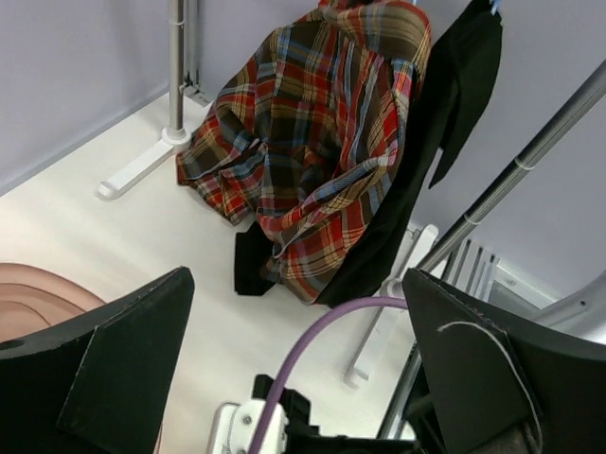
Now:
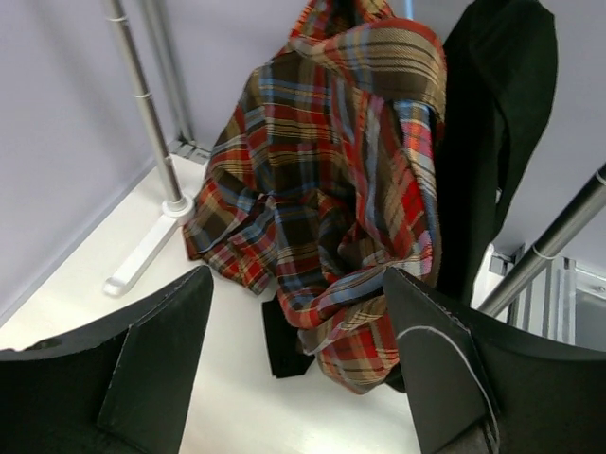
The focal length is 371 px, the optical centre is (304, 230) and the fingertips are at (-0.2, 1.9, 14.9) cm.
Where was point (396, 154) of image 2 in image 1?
[386, 93]
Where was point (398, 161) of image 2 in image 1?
[386, 97]
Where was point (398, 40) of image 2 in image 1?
[403, 17]
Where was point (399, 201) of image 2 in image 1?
[380, 126]
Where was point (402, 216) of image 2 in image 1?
[381, 135]
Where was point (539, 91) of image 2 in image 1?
[485, 74]
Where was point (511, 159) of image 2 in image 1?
[459, 116]
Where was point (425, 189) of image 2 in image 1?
[400, 115]
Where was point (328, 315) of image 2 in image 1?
[307, 212]
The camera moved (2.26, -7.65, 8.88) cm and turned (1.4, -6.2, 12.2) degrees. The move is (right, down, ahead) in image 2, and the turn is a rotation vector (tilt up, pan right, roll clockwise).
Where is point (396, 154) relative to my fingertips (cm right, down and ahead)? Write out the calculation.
Match in image 1: (386, 93)
Lens distortion: small
Corrected for the turn = (386, 93) rotated by (-1.4, 6.2, -12.2) degrees = (397, 81)
Parallax in y = 81 − 154 = -73 px
Pixels from centre = 81 − 230 = -149 px
Depth = (focal length × move down − pixels from centre × move ahead) / parallax = (371 × (-7.65) − (-149) × 8.88) / (-73) = (-2838.15 − (-1323.12)) / (-73) = -1515.03 / (-73) = 20.8 cm
Right of the camera = (x − centre x) × depth / focal length = (396 − 304) × 20.8 / 371 = 5.2 cm
Down from the camera = (y − centre y) × depth / focal length = (154 − 230) × 20.8 / 371 = -4.3 cm
From the fingertips = (right, down, depth) − fingertips = (5.2, -4.3, 20.8) − (-0.2, 1.9, 14.9) = (5.4, -6.2, 5.9) cm
Between the fingers? no
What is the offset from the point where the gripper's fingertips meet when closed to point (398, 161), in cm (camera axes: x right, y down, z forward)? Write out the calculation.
Match in image 1: (386, 97)
Lens distortion: small
Corrected for the turn = (386, 97) rotated by (-1.4, 6.2, -12.2) degrees = (398, 85)
Parallax in y = 85 − 161 = -76 px
Pixels from centre = 85 − 230 = -145 px
Depth = (focal length × move down − pixels from centre × move ahead) / parallax = (371 × (-7.65) − (-145) × 8.88) / (-76) = (-2838.15 − (-1287.6)) / (-76) = -1550.55 / (-76) = 20.4 cm
Right of the camera = (x − centre x) × depth / focal length = (398 − 304) × 20.4 / 371 = 5.2 cm
Down from the camera = (y − centre y) × depth / focal length = (161 − 230) × 20.4 / 371 = -3.8 cm
From the fingertips = (right, down, depth) − fingertips = (5.2, -3.8, 20.4) − (-0.2, 1.9, 14.9) = (5.4, -5.7, 5.5) cm
Between the fingers? no
